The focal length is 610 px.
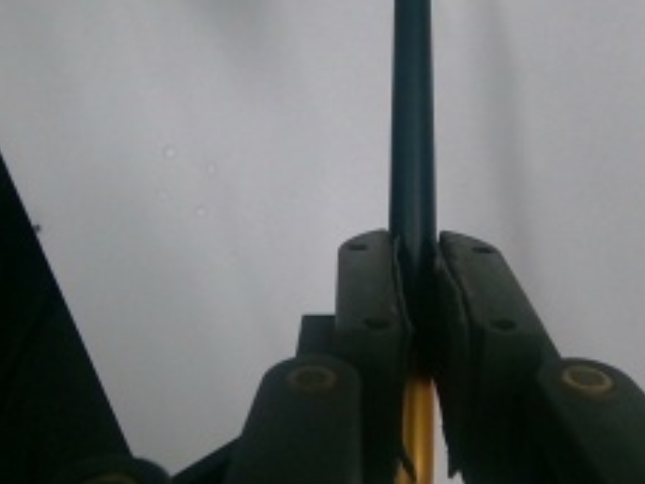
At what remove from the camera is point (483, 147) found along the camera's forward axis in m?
0.208

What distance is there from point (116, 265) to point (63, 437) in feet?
0.535

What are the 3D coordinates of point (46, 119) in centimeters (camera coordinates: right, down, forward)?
(-9.3, -4.1, 21.6)

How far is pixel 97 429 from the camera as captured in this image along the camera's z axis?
33.0cm

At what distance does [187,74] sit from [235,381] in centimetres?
10.8

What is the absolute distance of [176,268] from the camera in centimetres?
21.9

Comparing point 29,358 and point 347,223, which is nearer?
point 347,223

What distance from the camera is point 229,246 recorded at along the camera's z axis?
21.7 centimetres

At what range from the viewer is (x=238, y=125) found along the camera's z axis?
21.2cm

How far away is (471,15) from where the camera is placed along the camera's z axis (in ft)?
0.668

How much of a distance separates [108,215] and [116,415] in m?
0.074

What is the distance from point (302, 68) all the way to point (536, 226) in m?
0.097

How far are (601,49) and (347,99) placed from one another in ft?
0.285

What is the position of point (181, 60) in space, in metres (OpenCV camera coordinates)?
(-0.047, -0.061, 0.211)

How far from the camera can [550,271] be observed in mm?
211

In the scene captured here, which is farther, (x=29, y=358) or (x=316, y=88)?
(x=29, y=358)

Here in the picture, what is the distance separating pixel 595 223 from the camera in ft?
0.683

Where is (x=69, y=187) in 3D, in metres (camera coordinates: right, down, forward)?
(-0.087, -0.019, 0.219)

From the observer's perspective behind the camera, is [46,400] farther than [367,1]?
Yes

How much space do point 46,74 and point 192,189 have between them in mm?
62

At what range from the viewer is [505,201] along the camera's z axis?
209mm
